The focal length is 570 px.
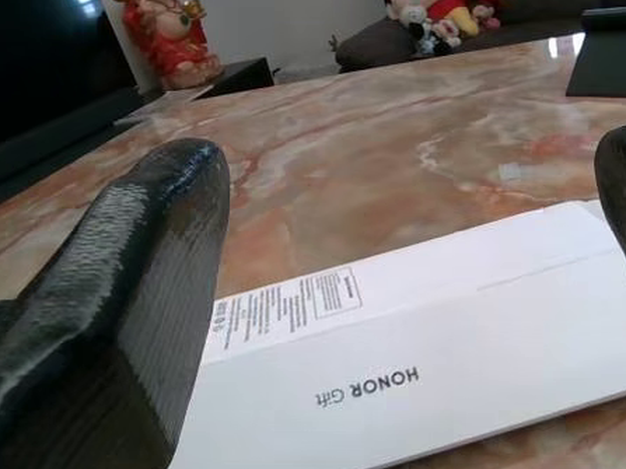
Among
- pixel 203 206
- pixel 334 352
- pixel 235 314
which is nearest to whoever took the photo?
pixel 203 206

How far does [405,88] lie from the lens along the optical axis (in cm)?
67.1

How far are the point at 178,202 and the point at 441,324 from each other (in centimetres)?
19.5

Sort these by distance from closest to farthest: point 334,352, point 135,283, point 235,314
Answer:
point 135,283
point 334,352
point 235,314

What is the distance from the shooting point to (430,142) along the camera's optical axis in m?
0.498

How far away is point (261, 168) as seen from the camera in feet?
1.833

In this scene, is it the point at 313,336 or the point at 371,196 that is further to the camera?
the point at 371,196

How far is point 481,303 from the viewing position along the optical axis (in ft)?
0.832

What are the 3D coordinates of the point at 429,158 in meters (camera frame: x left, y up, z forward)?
(-0.095, 0.063, 0.465)

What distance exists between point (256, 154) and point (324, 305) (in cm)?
35.1

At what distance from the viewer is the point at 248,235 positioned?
432mm

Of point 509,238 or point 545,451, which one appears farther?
point 509,238

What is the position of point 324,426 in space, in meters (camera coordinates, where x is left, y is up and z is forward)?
(-0.004, -0.075, 0.227)

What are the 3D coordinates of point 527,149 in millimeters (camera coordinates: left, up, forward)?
(-166, 67, 429)

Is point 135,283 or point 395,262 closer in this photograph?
point 135,283

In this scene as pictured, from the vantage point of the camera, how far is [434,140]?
49.9 cm

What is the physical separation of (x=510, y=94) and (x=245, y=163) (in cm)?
27.8

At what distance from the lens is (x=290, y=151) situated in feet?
1.910

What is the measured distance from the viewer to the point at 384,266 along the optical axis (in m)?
0.294

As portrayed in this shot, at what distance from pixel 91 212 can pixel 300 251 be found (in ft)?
1.043

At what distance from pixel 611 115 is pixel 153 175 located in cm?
45.6

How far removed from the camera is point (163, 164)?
8.3 cm

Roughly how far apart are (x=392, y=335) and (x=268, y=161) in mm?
350
